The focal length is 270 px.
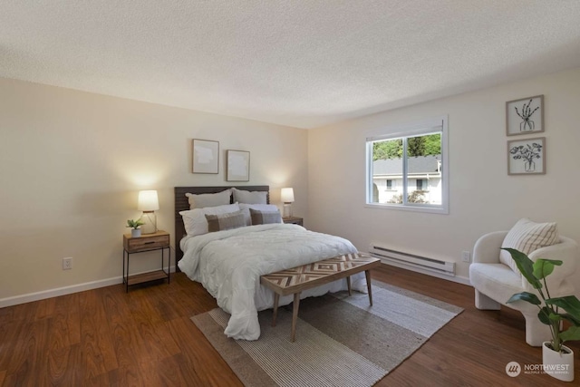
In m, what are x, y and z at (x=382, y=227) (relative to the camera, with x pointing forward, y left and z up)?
(4.16, -1.46, -0.53)

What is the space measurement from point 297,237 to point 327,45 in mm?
1937

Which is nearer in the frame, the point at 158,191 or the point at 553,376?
the point at 553,376

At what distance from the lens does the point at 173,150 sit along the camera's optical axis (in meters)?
3.76

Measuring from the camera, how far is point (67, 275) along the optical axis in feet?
10.1

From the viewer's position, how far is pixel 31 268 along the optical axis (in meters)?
2.87

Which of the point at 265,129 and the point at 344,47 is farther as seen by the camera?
the point at 265,129

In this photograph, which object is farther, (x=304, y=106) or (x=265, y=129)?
(x=265, y=129)

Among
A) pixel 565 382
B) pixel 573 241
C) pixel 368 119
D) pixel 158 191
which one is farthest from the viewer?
pixel 368 119

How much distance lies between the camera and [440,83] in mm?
2967

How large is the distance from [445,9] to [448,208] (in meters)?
2.45

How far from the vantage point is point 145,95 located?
3.30m

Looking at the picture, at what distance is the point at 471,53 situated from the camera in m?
2.29

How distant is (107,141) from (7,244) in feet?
4.75

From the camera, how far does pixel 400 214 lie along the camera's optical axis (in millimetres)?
3947

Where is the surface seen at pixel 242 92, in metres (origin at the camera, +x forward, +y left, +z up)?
(3.20, 0.57, 1.21)

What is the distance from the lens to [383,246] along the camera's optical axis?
412 cm

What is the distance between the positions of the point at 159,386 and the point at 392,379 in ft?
4.86

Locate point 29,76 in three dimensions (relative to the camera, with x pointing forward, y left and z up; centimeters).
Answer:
(272, 267, 120)

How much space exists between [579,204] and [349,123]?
3012 mm

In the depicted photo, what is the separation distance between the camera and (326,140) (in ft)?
16.5

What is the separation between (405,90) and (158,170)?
11.0ft

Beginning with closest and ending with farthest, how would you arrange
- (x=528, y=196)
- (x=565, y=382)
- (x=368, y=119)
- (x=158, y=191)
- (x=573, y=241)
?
(x=565, y=382) < (x=573, y=241) < (x=528, y=196) < (x=158, y=191) < (x=368, y=119)
